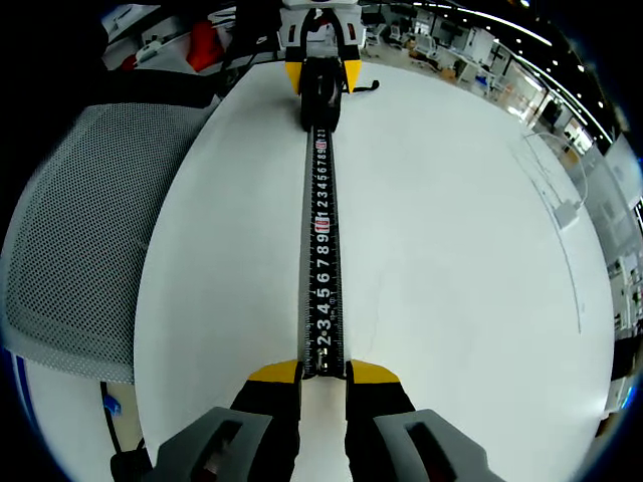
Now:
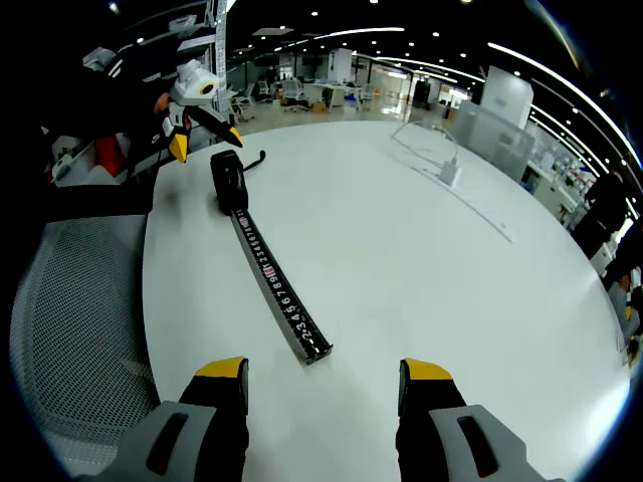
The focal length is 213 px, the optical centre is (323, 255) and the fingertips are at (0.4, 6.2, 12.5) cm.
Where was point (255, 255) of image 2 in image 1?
[315, 194]
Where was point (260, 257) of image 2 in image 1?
[320, 199]
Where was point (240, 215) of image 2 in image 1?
[320, 136]
